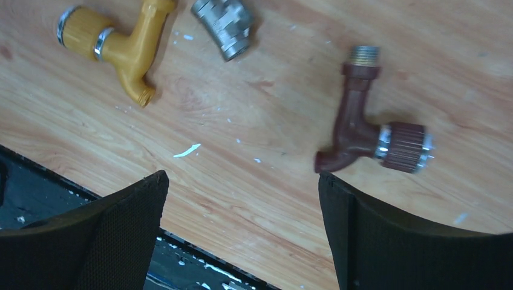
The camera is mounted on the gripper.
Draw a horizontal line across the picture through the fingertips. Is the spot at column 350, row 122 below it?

no

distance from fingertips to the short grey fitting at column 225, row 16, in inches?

5 in

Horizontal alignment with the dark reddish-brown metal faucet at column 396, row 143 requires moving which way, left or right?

right

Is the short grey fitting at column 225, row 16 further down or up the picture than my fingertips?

up

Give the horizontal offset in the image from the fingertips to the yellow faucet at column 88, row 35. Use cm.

left by 12 cm

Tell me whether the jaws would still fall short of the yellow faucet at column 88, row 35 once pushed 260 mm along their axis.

no

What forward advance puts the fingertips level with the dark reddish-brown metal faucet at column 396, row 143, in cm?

4 cm

